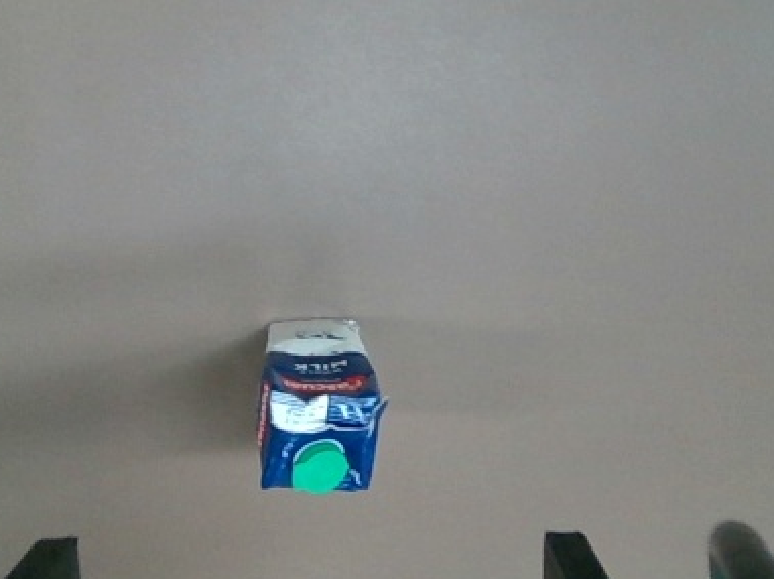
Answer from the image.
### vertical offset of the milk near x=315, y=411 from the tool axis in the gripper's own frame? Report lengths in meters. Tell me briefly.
Move the gripper 0.063 m down.

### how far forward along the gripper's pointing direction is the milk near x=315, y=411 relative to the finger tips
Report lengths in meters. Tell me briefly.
Roughly 0.295 m ahead of the tips.

